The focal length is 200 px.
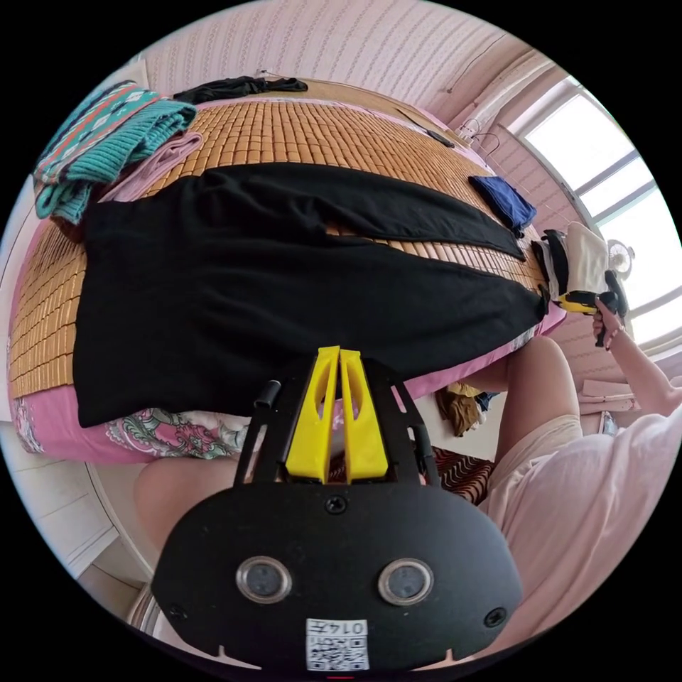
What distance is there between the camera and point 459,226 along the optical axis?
391mm

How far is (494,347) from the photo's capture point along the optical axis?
338 mm

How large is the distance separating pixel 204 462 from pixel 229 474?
0.116ft

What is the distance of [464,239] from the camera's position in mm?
385

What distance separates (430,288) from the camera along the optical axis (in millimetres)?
297

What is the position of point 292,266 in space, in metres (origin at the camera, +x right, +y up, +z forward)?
(-0.064, 0.101, 0.231)

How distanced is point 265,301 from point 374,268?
0.156 metres

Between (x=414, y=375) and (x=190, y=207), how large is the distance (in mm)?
410

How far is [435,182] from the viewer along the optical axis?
1.482 feet

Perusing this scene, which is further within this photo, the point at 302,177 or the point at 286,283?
the point at 302,177

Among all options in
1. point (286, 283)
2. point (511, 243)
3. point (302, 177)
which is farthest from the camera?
point (511, 243)

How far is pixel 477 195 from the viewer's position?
543 millimetres

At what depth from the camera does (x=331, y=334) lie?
0.234m

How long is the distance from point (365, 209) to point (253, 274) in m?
0.228

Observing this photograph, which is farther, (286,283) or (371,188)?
(371,188)

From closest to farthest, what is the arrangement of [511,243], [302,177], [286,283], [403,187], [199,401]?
[199,401]
[286,283]
[302,177]
[403,187]
[511,243]

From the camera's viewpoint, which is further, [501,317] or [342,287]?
[501,317]

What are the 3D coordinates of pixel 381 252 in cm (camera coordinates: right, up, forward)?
(5.6, 14.1, 27.5)

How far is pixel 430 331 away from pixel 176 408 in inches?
13.61

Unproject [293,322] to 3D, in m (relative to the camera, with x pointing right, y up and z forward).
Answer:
(-0.057, 0.028, 0.221)

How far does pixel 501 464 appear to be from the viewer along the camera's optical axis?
303mm

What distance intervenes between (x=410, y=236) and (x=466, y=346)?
0.725 feet

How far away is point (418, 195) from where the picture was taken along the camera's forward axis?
1.194 feet
